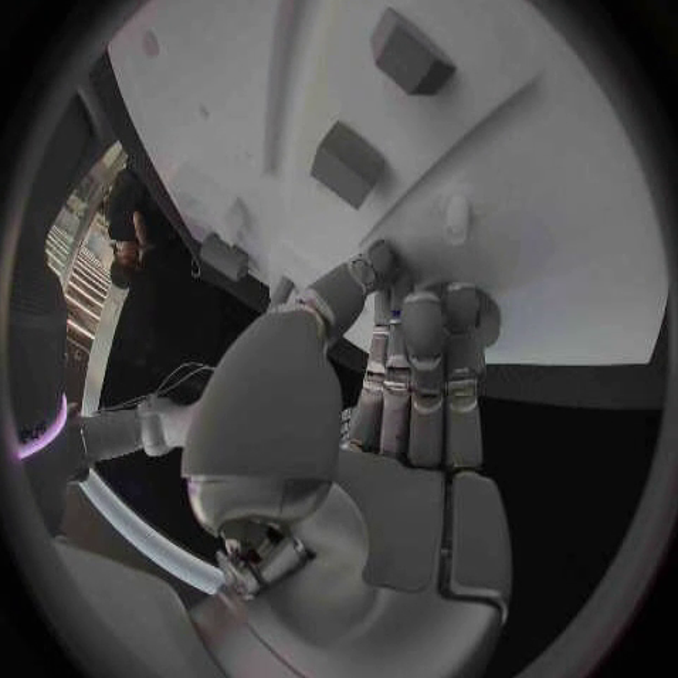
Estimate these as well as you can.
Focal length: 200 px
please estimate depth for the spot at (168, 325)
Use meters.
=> approx. 0.437 meters
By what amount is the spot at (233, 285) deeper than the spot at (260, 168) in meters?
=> approx. 0.328 meters
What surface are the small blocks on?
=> They are on a pale, light grey tabletop.
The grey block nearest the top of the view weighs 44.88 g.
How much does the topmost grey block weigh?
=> The topmost grey block weighs 44.88 g.
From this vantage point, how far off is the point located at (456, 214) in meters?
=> approx. 0.062 meters
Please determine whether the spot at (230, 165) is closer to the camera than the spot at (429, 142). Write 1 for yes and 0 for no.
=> 0
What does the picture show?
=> A grey robotic hand reaches toward a pale tabletop with a few small objects on it, seen through a round fisheye view.
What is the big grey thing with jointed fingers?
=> A robotic hand
